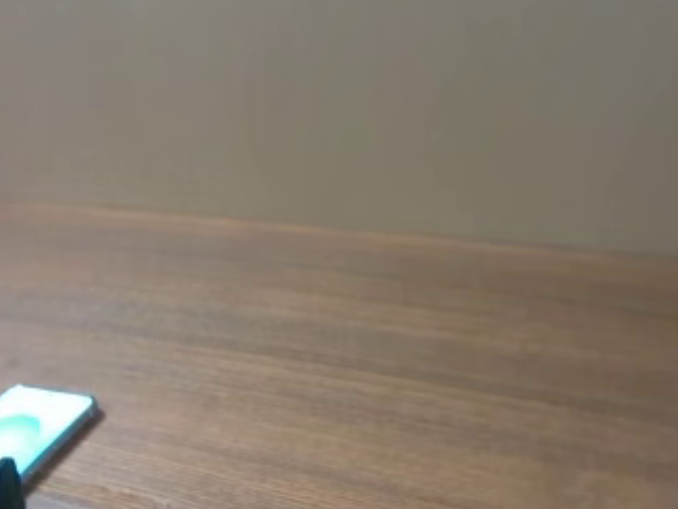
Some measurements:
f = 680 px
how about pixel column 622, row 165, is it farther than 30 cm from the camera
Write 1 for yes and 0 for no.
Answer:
1
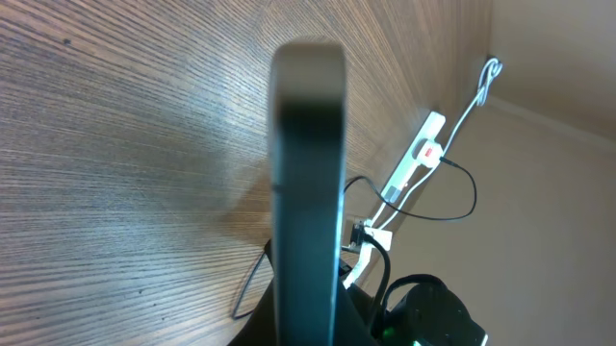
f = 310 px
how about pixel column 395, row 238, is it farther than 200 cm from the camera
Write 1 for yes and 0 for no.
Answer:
0
